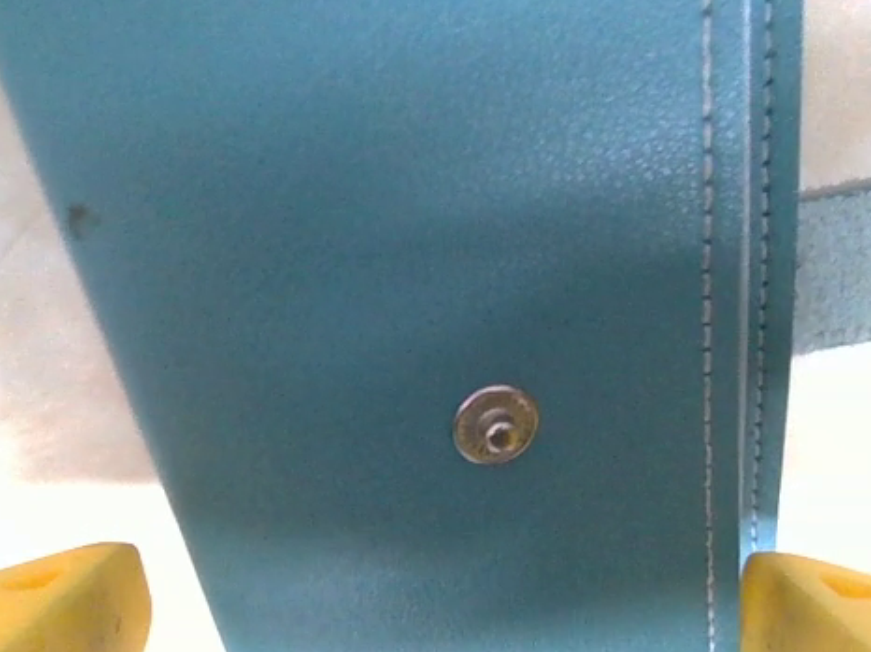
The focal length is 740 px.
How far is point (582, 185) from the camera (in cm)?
6.7
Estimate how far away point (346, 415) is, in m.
0.076
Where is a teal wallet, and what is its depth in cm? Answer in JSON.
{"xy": [414, 236], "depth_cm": 6.9}
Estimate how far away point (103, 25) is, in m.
0.061
